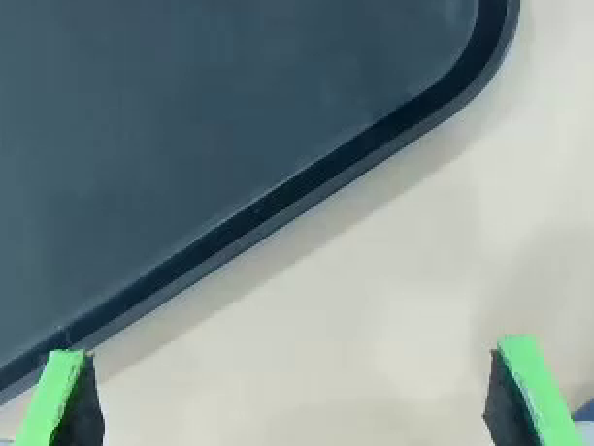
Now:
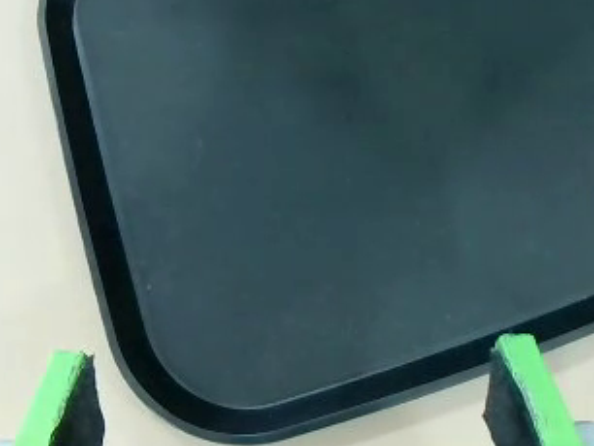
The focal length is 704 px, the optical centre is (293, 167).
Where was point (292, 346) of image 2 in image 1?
out of view
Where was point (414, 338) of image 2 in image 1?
[53, 308]
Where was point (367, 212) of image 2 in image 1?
out of view
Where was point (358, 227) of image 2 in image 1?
out of view
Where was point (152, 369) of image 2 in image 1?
out of view
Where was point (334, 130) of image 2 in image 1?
out of view
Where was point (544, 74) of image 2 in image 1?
out of view
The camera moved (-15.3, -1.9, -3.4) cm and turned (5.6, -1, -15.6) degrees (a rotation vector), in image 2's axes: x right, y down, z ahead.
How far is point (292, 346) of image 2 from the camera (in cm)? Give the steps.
Same point in image 1: out of view, so can't triangulate
Estimated depth ≈ 28.9 cm
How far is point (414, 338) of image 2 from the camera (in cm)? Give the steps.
Same point in image 1: (53, 308)
Lens distortion: too large to triangulate
Estimated depth ≈ 28.7 cm
